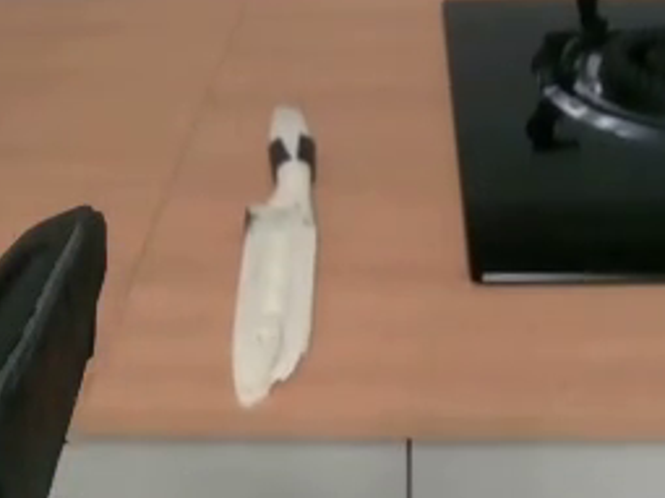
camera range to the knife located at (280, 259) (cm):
42.6
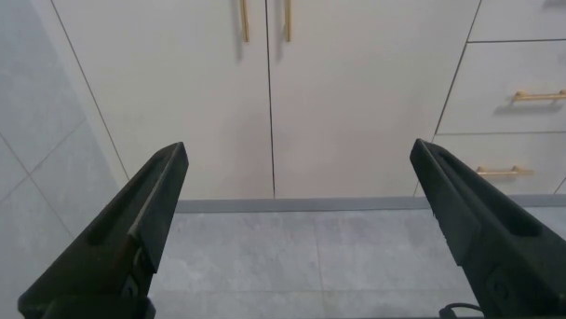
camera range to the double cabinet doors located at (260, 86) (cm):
67.1
